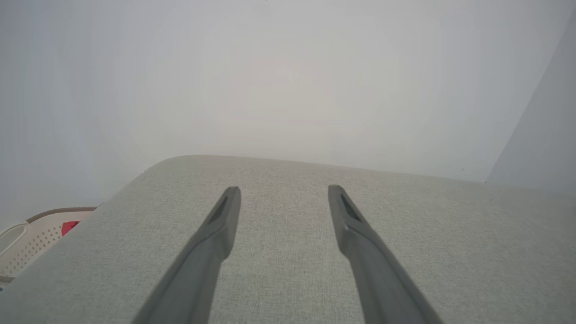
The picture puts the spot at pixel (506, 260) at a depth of 24.9cm.
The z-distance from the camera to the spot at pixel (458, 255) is 25.4cm.
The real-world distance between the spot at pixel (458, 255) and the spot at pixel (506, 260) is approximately 5.9cm.
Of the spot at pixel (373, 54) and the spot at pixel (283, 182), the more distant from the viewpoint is the spot at pixel (373, 54).
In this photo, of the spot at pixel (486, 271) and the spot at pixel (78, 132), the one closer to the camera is the spot at pixel (486, 271).
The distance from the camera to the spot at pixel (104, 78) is 58.3cm.
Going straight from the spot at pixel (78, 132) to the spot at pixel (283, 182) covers 70.7cm.
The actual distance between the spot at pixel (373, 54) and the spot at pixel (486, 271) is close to 51.8cm.
